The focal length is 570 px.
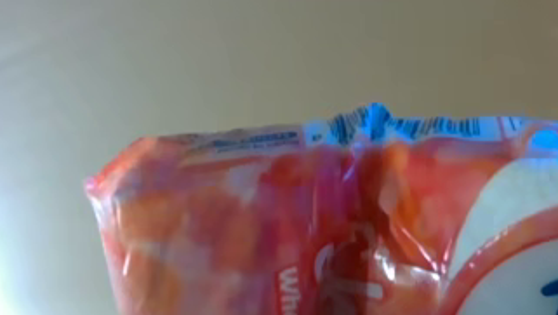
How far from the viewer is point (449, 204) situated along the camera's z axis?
6.2cm

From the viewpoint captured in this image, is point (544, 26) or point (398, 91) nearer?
point (544, 26)

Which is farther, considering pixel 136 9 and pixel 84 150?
pixel 84 150

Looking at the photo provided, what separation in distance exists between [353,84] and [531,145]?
9.70 inches

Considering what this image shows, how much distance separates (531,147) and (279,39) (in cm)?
20.4

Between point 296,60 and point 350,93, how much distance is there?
1.96 inches

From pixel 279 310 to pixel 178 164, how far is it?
21 mm

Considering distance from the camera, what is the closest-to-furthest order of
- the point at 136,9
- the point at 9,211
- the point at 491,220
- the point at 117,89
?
the point at 491,220 < the point at 136,9 < the point at 117,89 < the point at 9,211

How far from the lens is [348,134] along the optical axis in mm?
72

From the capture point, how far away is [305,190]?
2.61 inches

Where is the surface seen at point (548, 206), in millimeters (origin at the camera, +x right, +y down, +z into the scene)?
(29, 5, 58)

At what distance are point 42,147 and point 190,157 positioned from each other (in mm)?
261

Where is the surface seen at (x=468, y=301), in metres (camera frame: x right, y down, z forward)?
(0.021, 0.016, 0.062)

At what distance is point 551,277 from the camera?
2.33 inches

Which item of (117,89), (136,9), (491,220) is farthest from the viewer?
(117,89)

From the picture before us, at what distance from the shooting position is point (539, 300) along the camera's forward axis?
0.060 metres

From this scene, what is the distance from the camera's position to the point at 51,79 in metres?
0.258

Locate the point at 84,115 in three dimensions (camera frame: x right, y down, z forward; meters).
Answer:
(-0.091, -0.021, 0.288)

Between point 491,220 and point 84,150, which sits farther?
point 84,150

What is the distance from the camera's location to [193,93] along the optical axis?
286 millimetres

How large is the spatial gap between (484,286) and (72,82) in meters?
0.236

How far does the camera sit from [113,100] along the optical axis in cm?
28.0

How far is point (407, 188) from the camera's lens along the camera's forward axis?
6.4 cm
